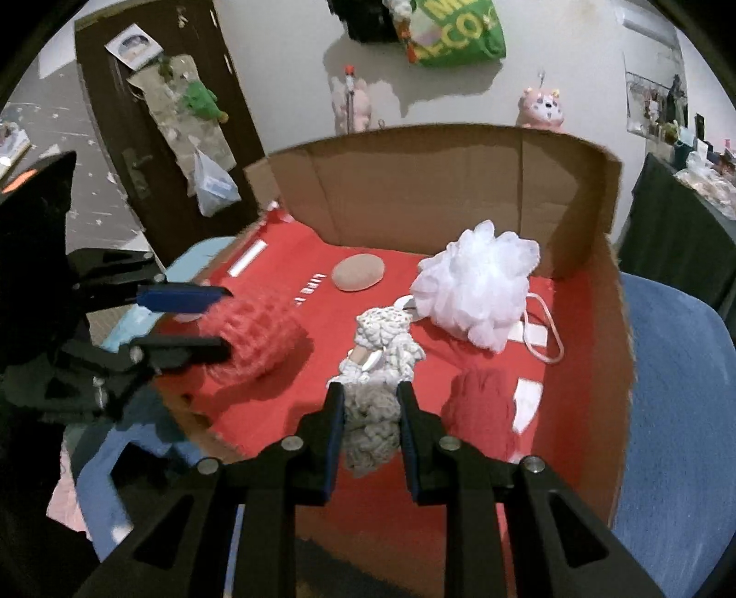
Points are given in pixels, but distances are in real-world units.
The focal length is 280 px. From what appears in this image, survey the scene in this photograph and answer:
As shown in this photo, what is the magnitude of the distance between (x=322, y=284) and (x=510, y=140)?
0.760 ft

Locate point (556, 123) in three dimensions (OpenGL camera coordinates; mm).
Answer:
(608, 635, -592)

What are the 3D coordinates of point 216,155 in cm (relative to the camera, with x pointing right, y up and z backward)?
(-74.3, 80.0, -106.2)

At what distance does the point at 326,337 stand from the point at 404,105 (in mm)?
1075

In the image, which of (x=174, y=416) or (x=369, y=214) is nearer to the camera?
(x=174, y=416)

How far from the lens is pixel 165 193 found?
928mm

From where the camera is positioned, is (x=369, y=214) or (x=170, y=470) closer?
(x=170, y=470)

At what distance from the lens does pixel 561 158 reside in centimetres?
14.9

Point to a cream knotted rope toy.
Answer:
(372, 414)

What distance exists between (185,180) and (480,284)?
1390 mm

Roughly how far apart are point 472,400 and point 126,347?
0.18 m

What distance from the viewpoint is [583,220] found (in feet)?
0.56

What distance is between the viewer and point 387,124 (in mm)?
965

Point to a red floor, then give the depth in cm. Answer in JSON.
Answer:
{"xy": [285, 270], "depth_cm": 31.7}

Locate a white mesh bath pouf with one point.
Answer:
(479, 289)

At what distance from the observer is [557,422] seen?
0.465ft

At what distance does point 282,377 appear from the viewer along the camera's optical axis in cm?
22.4

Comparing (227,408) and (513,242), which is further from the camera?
(227,408)

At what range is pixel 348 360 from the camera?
0.455ft

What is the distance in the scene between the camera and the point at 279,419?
0.20 metres
